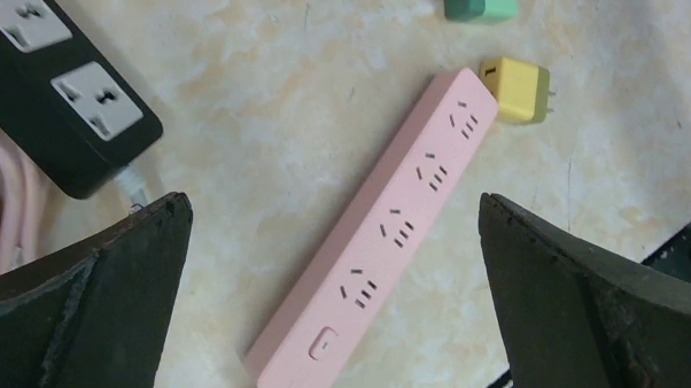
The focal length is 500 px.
**Question:** If the image is split into two equal columns numbered 0 and 1 from the left, which holds the yellow plug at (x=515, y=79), column 0 or column 1?
**Answer:** Column 1

**Question:** Viewing this photo the right way up, on which side of the yellow plug does the pink power strip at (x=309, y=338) appear: left or right?
**Answer:** Left

